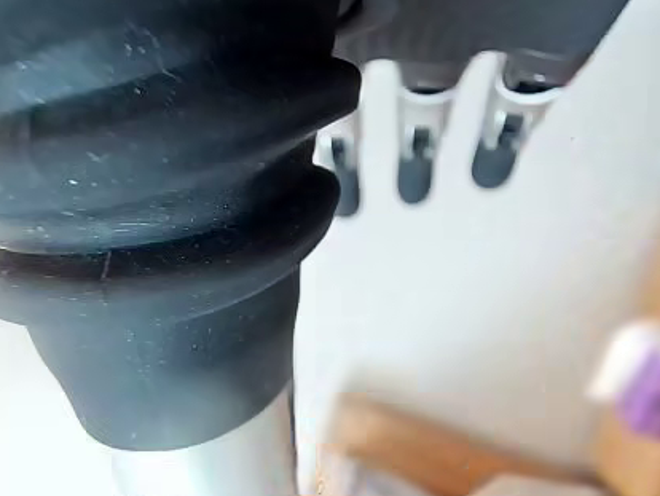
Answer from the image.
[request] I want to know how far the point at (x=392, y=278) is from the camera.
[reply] About 0.773 metres.
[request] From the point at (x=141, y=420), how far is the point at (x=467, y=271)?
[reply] About 0.747 metres.
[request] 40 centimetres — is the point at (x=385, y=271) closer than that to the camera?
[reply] No.
